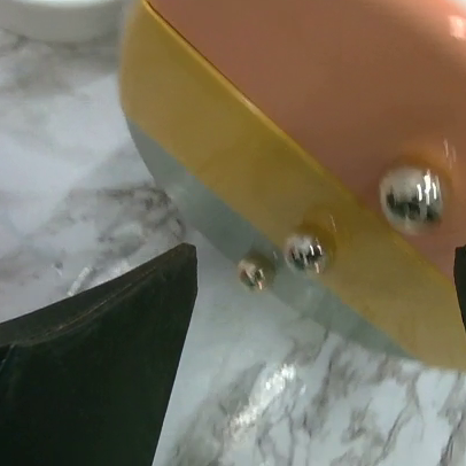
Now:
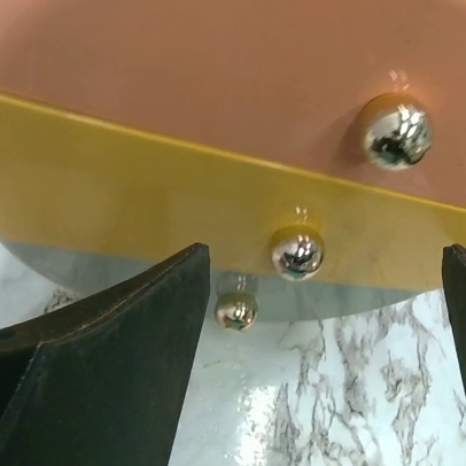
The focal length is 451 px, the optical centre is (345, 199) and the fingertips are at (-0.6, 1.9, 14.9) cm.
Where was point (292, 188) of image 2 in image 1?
[327, 196]
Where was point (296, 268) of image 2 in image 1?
[301, 262]
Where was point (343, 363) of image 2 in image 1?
[324, 380]
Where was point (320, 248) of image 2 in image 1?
[328, 257]
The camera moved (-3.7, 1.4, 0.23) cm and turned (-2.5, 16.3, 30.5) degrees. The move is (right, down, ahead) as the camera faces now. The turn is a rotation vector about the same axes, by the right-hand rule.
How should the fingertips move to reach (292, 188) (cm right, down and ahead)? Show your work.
Match in image 1: (327, 196)
Lens distortion: small
With the camera's turn undone = (327, 196) rotated by (2.5, -16.3, -30.5) degrees = (195, 221)
Shift in x = 195 - 292 = -97 px
Pixels from centre = 195 - 345 = -150 px
Depth = (focal length * move right - pixels from centre * move ahead) / shift = (451 * (-3.7) - (-150) * 0.23) / (-97) = (-1668.7 - (-34.5)) / (-97) = -1634.2 / (-97) = 16.8 cm
Right of the camera = (x - centre x) * depth / focal length = (292 - 345) * 16.8 / 451 = -2.0 cm
Down from the camera = (y - centre y) * depth / focal length = (188 - 199) * 16.8 / 451 = -0.4 cm
From the fingertips = (right, down, depth) - fingertips = (-2.0, -0.4, 16.8) - (-0.6, 1.9, 14.9) = (-1.4, -2.3, 1.9) cm
Between the fingers? no
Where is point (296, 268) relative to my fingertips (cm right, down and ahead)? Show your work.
Match in image 1: (301, 262)
Lens distortion: small
With the camera's turn undone = (301, 262) rotated by (2.5, -16.3, -30.5) degrees = (207, 295)
Shift in x = 207 - 296 = -89 px
Pixels from centre = 207 - 345 = -138 px
Depth = (focal length * move right - pixels from centre * move ahead) / shift = (451 * (-3.7) - (-138) * 0.23) / (-89) = (-1668.7 - (-31.74)) / (-89) = -1636.96 / (-89) = 18.4 cm
Right of the camera = (x - centre x) * depth / focal length = (296 - 345) * 18.4 / 451 = -2.0 cm
Down from the camera = (y - centre y) * depth / focal length = (268 - 199) * 18.4 / 451 = 2.8 cm
From the fingertips = (right, down, depth) - fingertips = (-2.0, 2.8, 18.4) - (-0.6, 1.9, 14.9) = (-1.4, 0.9, 3.5) cm
Between the fingers? no
